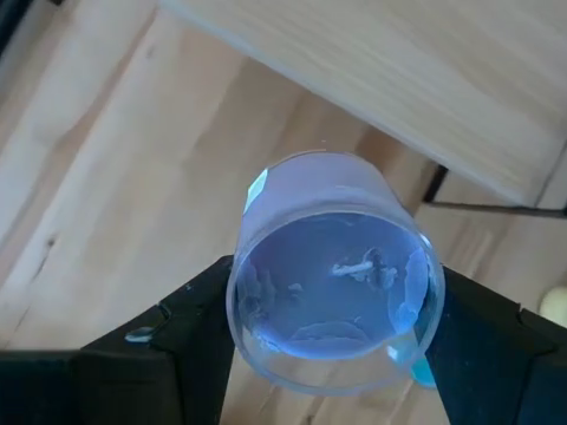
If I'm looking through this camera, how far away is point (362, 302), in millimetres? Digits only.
93
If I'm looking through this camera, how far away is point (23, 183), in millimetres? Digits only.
347
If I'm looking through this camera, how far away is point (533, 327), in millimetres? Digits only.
65
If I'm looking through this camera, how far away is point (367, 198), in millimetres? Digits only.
84
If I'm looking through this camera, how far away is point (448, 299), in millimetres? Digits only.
82
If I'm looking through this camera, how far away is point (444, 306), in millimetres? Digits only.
83
